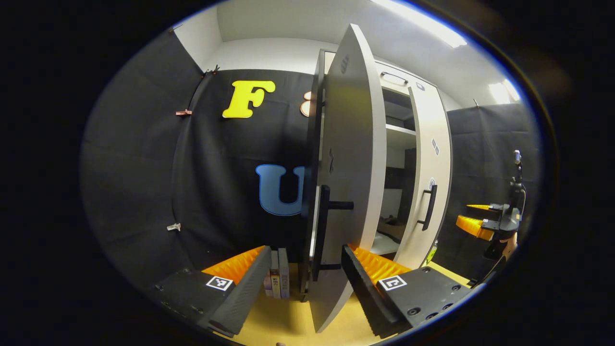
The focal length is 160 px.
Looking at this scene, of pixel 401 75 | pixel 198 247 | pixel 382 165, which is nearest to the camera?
pixel 382 165

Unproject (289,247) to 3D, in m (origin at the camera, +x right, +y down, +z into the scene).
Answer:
(-0.119, 0.525, 0.902)

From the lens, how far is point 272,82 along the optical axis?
0.79m

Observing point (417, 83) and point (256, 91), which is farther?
point (256, 91)

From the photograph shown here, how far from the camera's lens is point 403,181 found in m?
0.69

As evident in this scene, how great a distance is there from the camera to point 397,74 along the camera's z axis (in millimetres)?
388

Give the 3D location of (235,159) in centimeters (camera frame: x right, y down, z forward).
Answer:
(-39.5, -10.7, 78.2)

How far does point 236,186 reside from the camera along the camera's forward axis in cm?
79.5

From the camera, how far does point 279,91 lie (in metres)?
0.81

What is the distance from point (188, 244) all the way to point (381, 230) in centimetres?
113.3

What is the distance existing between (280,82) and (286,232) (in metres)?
1.08

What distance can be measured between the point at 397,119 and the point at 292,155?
0.65 m

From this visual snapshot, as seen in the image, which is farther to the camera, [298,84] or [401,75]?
[298,84]

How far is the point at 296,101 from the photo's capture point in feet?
2.76

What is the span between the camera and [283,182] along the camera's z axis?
86.6cm

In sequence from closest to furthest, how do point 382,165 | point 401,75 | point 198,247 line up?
1. point 382,165
2. point 401,75
3. point 198,247

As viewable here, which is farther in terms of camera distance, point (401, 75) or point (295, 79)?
point (295, 79)

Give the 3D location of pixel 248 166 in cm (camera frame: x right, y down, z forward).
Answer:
(-32.3, -6.5, 80.5)

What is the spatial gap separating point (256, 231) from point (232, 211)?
19.8cm

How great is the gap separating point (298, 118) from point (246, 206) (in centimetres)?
66.1

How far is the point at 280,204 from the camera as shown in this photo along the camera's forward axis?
873mm

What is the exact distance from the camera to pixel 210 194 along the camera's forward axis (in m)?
0.75

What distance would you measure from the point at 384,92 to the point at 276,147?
2.068ft
